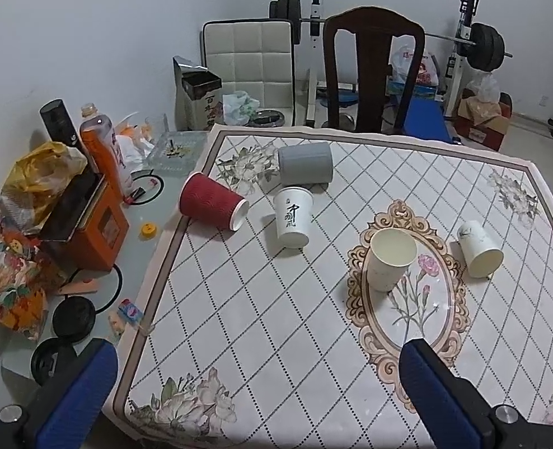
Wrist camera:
table (x, y): (198,309)
upright cream cup position in the image: (391,259)
camera-to-spot at pixel (88,107) distance (m): 0.55
